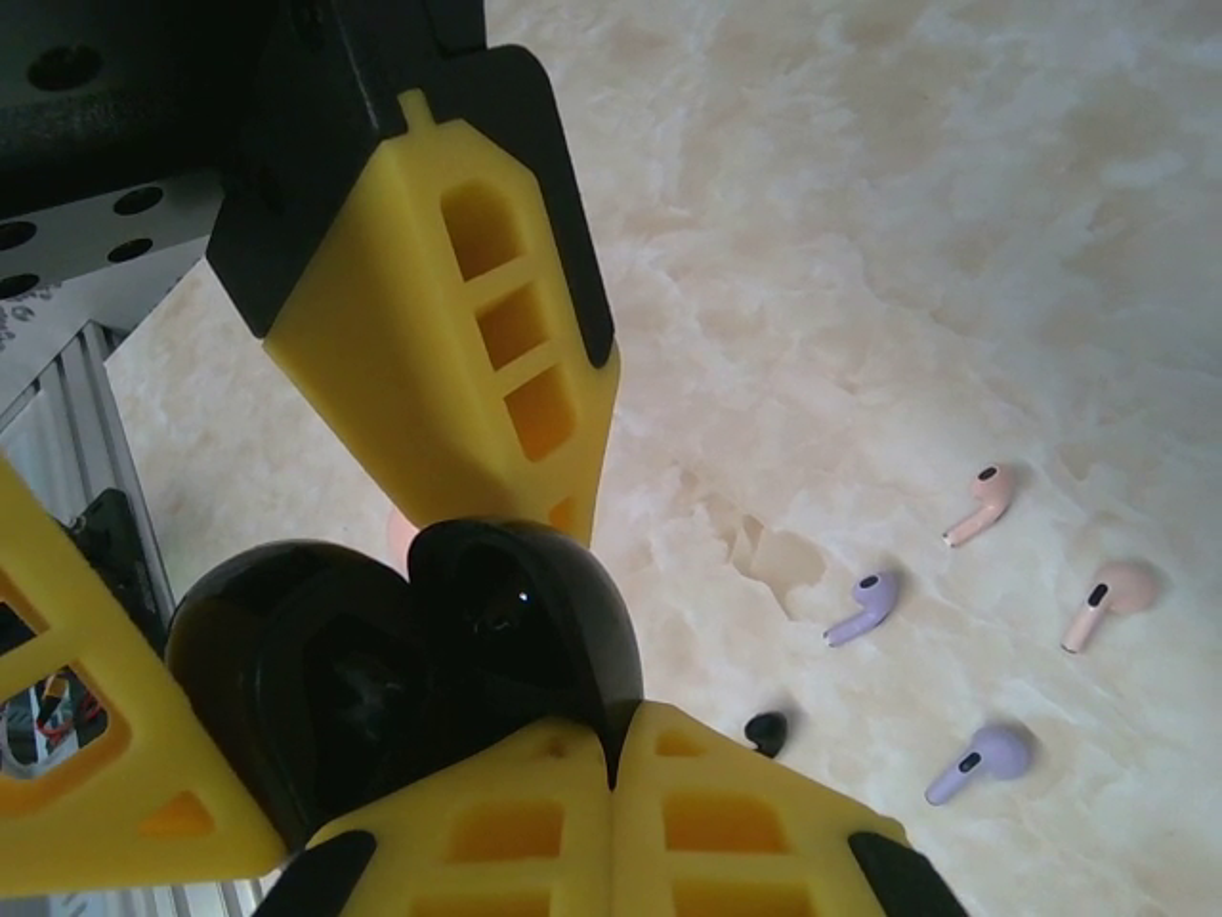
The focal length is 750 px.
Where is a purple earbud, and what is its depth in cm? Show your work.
Pixel: (875, 593)
Endpoints: (847, 640), (889, 571)
Apparent size = sqrt((889 - 847)**2 + (640 - 571)**2) = 81 px
Physical size ~ 2.9 cm
Distance = focal length * physical size / apparent size = 750 * 2.9 / 81 = 26.9 cm
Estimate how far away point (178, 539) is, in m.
0.472
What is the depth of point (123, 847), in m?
0.063
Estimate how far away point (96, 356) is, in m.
0.619
